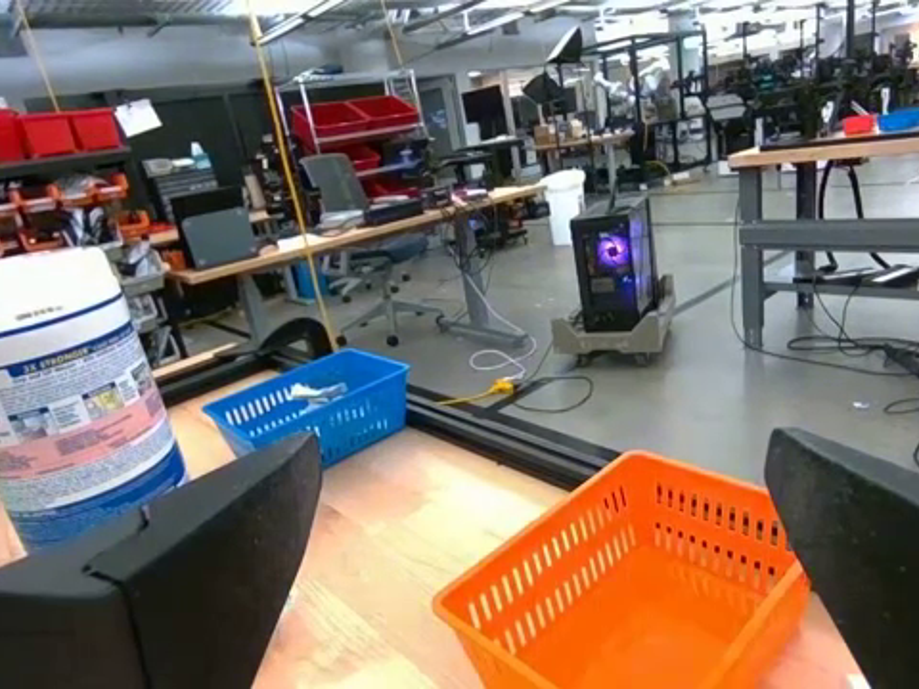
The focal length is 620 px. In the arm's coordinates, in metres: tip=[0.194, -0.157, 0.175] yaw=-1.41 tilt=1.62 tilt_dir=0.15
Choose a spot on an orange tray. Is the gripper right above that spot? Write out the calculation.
Orange tray: at (642, 592)
Going straight down, the gripper lands: below the image
Error right in the image: about 0.043 m
Error up in the image: about 0.170 m
Image right, in the arm's axes = (cos(yaw), sin(yaw)) = (cos(-1.41), sin(-1.41)) = (0.160, -0.987)
Image up, in the arm's axes = (-sin(yaw), cos(yaw)) = (0.987, 0.160)
Move = error right * image right + error up * image up = 0.043 * (0.160, -0.987) + 0.170 * (0.987, 0.160) = (0.175, -0.015) m
New position = tip + move = (0.194, -0.157) + (0.175, -0.015) = (0.369, -0.172) m
Length of the move = sqrt(0.175^2 + (-0.015)^2) = 0.176 m
Lined up (within 0.02 m)? 0.176 >= 0.02, so no
